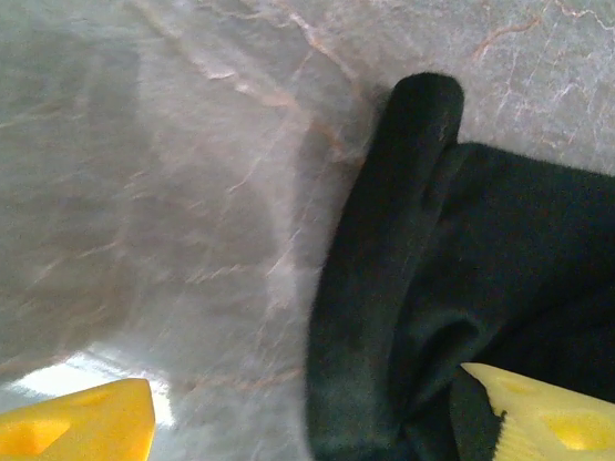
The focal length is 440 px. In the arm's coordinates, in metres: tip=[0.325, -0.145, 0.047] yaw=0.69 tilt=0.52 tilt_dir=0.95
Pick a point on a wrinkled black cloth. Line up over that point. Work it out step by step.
Wrinkled black cloth: at (475, 253)
Where the gripper would land: (241, 317)
Error right in the picture ≈ 0.078 m
Error up in the picture ≈ 0.008 m
Picture right, in the arm's axes = (cos(yaw), sin(yaw)) = (cos(0.69), sin(0.69)) = (0.771, 0.637)
Picture up, in the arm's axes = (-sin(yaw), cos(yaw)) = (-0.637, 0.771)
Move = error right × picture right + error up × picture up = 0.078 × (0.771, 0.637) + 0.008 × (-0.637, 0.771) = (0.055, 0.056) m
New position = tip + move = (0.325, -0.145) + (0.055, 0.056) = (0.380, -0.089) m
Length of the move = √(0.055² + 0.056²) = 0.078 m
Lined up already (within 0.02 m)? 0.078 ≥ 0.02, so no
